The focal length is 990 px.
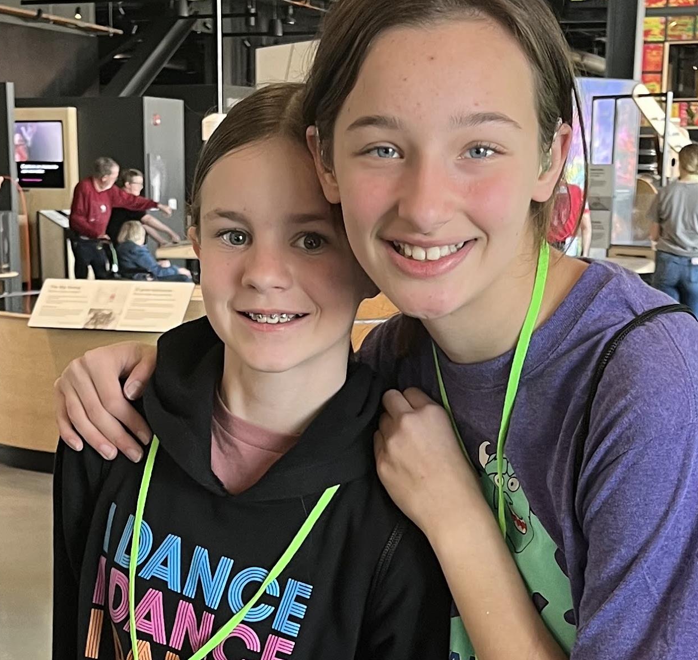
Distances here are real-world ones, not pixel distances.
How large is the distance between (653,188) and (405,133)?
10.3 m

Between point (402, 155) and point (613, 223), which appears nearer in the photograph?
point (402, 155)

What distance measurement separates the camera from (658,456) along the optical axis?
0.95m

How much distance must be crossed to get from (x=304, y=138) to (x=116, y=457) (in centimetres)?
50

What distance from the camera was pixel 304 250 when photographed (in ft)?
3.92

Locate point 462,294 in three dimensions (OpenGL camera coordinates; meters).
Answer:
(0.12, 0.04, -1.07)

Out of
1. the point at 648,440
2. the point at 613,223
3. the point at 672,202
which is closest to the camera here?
the point at 648,440

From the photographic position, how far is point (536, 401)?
1.11 metres

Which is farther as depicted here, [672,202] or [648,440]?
[672,202]

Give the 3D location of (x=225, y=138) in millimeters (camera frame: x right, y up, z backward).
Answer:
(-154, 239, -1231)

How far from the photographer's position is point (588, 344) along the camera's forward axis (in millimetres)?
1071

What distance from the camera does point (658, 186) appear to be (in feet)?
35.9

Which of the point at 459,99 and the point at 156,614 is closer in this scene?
the point at 459,99

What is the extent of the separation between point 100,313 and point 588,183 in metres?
4.04

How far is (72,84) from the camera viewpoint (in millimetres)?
19623

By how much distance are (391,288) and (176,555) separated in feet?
1.51

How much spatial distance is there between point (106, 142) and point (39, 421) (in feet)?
29.2

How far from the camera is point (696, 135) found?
13.5 metres

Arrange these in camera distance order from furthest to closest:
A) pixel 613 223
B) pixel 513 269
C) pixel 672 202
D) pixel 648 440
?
pixel 613 223 > pixel 672 202 > pixel 513 269 > pixel 648 440

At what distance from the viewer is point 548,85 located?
111 cm

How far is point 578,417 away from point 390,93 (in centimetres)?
39

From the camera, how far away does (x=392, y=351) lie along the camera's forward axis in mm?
1440

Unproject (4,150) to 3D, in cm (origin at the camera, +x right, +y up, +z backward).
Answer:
(-425, 221, -1213)
